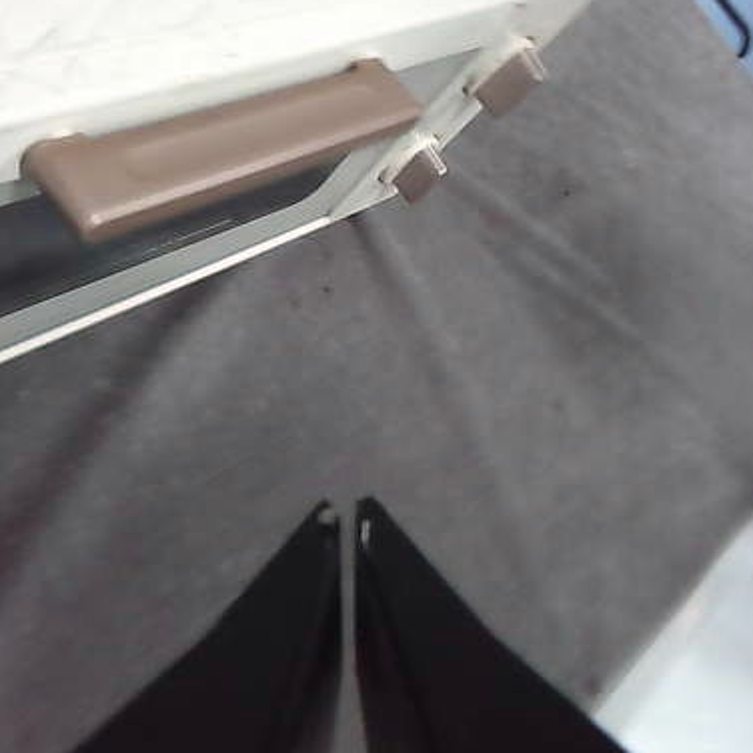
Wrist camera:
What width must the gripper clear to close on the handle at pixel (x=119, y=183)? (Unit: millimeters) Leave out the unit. 26
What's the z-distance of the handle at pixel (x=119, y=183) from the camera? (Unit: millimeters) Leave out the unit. 232
